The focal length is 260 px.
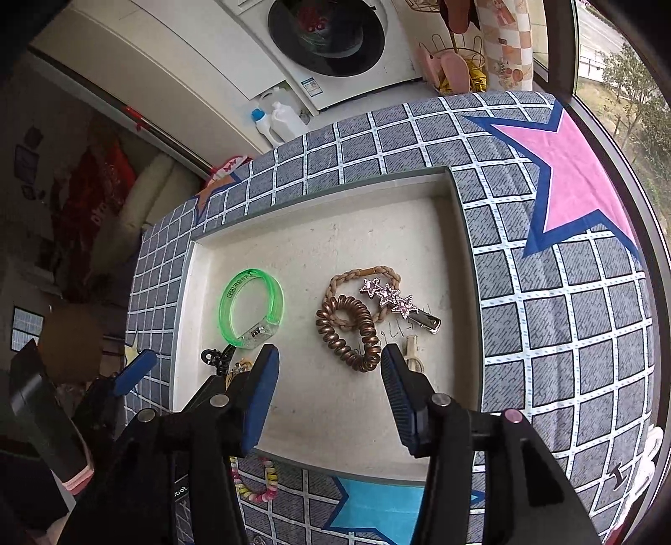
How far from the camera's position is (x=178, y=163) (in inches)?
42.48

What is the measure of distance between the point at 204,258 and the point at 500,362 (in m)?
0.33

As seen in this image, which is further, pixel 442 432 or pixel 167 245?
pixel 167 245

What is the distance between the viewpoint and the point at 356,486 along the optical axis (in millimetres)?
156

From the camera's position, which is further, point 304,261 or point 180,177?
point 180,177

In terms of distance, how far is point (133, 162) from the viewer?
1.07 meters

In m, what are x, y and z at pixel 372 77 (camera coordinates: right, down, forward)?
(0.208, -0.993, 0.918)

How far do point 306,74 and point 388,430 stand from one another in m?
1.34

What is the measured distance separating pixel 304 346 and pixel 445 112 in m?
0.27

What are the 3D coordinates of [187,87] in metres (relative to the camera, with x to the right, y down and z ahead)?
(-0.547, -0.771, 0.660)

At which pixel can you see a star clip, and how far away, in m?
(395,299), 0.170 m

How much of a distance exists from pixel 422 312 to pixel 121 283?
1.98 metres

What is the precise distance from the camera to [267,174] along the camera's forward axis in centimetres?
29.7

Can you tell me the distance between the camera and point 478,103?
7.31 inches

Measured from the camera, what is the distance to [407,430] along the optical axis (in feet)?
0.24

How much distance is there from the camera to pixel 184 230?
14.69 inches

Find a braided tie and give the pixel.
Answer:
(361, 273)

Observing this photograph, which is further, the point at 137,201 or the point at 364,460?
the point at 137,201

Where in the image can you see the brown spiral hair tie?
(346, 330)

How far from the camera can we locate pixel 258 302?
0.24 metres
